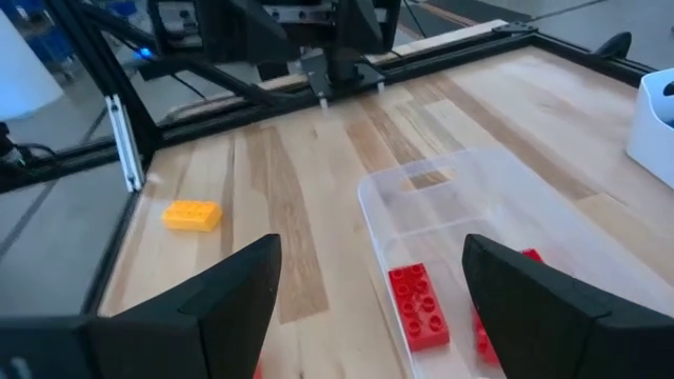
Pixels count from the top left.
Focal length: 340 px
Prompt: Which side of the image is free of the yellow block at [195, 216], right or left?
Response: Right

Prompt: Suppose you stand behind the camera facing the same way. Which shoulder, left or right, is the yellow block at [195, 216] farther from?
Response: Right

